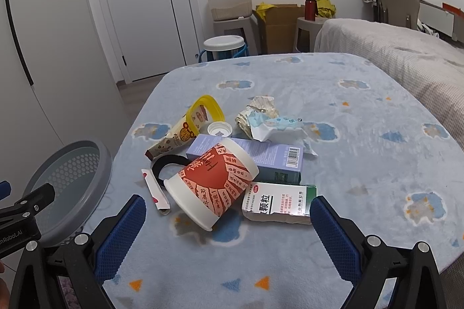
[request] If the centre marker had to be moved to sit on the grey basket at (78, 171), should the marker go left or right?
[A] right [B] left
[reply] [B] left
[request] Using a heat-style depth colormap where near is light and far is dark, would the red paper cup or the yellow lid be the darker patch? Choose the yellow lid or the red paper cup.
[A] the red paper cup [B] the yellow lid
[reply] [B] the yellow lid
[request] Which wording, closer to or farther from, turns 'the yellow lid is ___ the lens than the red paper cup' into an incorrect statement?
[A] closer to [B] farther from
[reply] [A] closer to
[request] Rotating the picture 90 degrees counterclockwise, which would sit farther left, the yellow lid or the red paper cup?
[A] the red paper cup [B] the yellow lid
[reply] [B] the yellow lid
